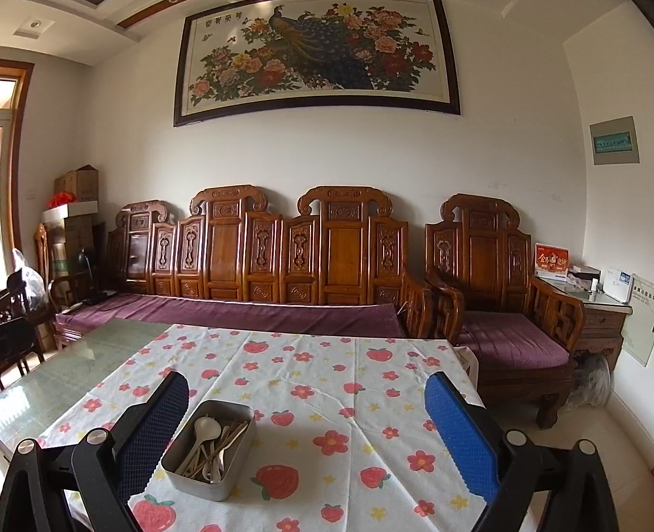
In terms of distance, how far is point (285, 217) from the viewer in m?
1.65

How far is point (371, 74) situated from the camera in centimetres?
145.4

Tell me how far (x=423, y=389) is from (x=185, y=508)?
1.972 ft

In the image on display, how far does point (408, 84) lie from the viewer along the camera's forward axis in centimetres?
144.3

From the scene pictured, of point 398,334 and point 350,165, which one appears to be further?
point 350,165

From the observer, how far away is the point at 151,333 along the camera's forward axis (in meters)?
0.92

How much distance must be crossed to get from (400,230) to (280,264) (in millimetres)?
689

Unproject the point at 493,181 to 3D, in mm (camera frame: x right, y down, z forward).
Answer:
(1006, -530, 1504)

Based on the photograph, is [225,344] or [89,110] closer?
[225,344]

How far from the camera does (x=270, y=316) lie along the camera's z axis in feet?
4.61

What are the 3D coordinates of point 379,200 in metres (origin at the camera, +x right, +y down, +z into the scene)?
(0.289, -0.361, 1.575)

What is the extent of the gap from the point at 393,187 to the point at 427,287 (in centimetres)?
74.6

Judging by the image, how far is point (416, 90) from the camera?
4.741 ft

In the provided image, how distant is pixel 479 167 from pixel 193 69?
6.413ft

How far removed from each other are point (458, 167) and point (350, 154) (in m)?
0.64

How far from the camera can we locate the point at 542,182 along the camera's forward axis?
1.45 meters

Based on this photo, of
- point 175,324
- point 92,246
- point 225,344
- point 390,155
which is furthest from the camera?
point 92,246

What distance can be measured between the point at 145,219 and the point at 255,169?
869 millimetres

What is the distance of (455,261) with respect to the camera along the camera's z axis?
1.53m

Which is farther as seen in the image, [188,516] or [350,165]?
[350,165]

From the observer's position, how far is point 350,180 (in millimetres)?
1618

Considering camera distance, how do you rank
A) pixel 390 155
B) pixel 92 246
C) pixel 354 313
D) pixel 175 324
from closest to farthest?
pixel 175 324
pixel 354 313
pixel 390 155
pixel 92 246

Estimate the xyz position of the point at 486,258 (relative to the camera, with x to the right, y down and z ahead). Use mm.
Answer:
(917, -62, 1506)
